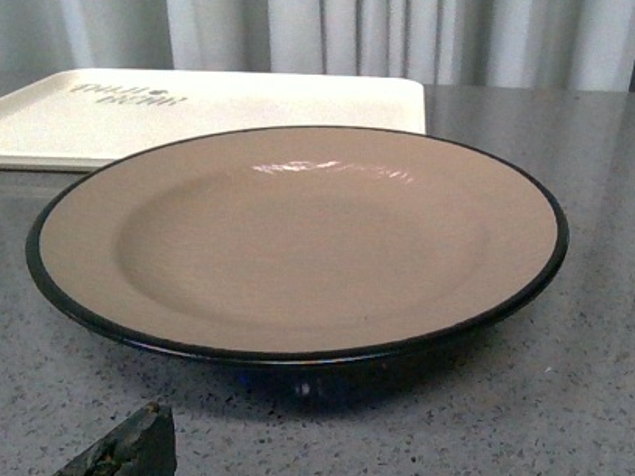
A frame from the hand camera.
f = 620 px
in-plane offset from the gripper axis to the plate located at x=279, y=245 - left by 4.9 centimeters, down by 6.7 centimeters
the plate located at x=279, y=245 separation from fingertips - 21.6 centimeters
